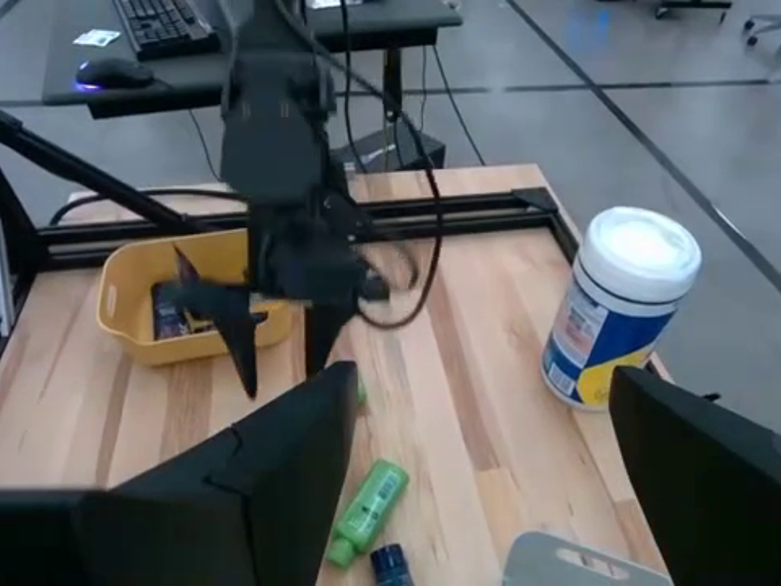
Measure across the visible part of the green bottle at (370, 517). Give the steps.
Physical size ≈ 3.5 cm
Edges: (350, 504), (383, 525)
Size in pixels = √((383 - 350)² + (525 - 504)²) = 39 px
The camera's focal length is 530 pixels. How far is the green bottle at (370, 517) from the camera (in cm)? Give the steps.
Depth = focal length × physical size / size in pixels = 530 × 3.5 / 39 = 47.6 cm
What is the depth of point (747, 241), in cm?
246.0
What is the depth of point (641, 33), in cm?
430.4
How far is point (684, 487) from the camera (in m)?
0.081
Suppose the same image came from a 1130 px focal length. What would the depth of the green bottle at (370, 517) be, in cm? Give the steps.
Depth = focal length × physical size / size in pixels = 1130 × 3.5 / 39 = 101.4 cm
